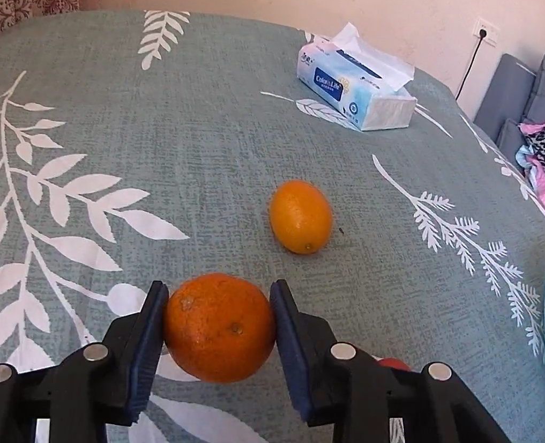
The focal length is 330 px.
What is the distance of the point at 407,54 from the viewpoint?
3.704 ft

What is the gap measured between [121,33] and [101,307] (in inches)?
14.39

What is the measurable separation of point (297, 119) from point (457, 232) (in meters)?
0.183

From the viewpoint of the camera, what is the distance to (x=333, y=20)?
0.997 meters

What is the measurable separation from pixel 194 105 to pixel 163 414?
0.246 m

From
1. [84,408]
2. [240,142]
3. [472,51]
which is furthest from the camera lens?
[472,51]

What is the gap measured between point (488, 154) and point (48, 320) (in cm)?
53.4

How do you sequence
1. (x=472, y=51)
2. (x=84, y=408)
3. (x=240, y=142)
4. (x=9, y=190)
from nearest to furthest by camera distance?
(x=84, y=408) → (x=9, y=190) → (x=240, y=142) → (x=472, y=51)

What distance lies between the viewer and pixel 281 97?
0.332 metres

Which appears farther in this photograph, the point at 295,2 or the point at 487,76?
the point at 487,76

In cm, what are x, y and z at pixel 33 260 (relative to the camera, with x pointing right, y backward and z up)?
(-12.8, -14.5, -2.4)

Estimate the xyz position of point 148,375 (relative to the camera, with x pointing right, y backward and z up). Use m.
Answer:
(-0.032, -0.079, -0.043)

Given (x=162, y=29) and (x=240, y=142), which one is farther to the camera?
(x=162, y=29)

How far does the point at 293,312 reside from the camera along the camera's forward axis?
9.8 centimetres

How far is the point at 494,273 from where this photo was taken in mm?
244

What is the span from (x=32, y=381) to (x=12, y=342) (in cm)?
8.4

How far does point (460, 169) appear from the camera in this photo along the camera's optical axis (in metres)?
0.347

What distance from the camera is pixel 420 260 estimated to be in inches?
8.93

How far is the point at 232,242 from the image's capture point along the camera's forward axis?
19.5 centimetres

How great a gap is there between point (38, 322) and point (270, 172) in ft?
0.604

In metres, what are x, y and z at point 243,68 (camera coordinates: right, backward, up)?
(-0.030, -0.359, 0.180)

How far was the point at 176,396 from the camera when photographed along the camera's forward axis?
0.418 feet
